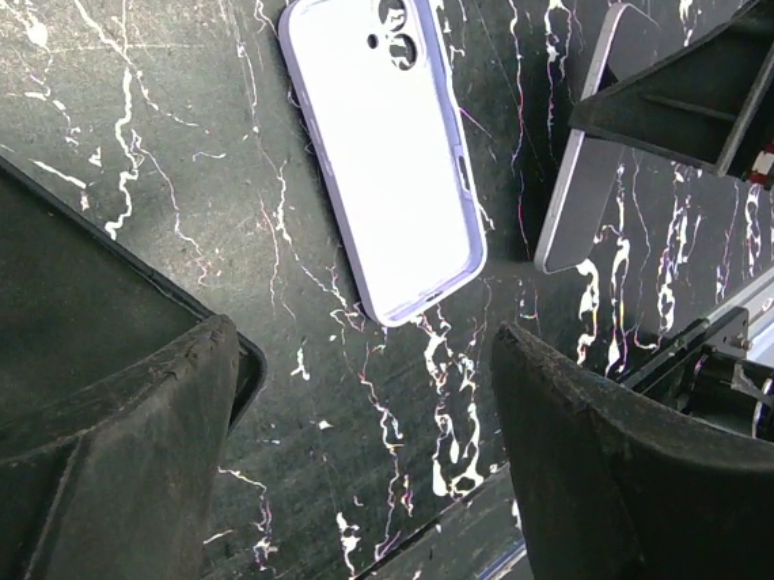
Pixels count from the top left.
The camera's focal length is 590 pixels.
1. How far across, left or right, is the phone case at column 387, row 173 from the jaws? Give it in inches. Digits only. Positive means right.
+0.4
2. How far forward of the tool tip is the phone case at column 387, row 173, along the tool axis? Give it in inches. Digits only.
4.9
